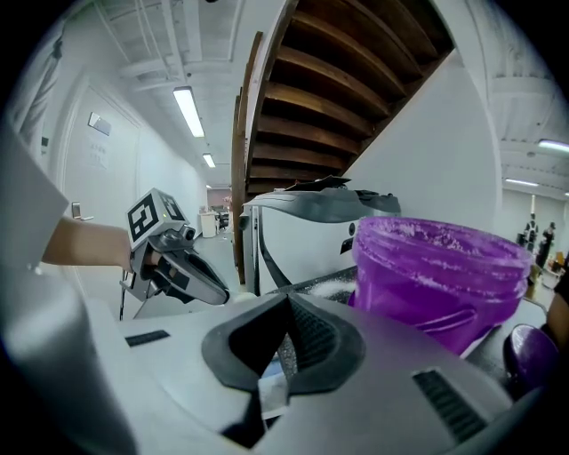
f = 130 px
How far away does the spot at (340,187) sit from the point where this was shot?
about 0.5 meters
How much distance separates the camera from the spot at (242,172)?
about 1.4 meters
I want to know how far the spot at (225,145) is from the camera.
about 3.0 meters
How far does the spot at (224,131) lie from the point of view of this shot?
about 2.3 meters
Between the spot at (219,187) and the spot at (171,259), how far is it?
about 4.4 meters
